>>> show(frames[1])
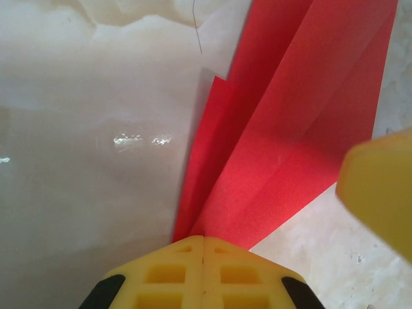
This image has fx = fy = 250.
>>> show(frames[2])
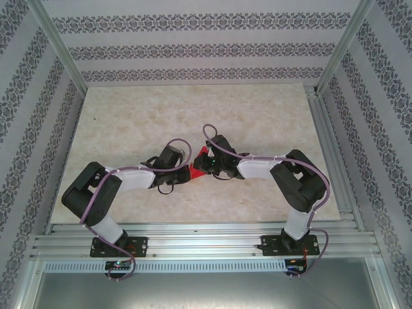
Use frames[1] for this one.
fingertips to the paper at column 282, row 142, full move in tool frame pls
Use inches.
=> I'd say 1.3 in to the right, 1.2 in up and 1.2 in forward.
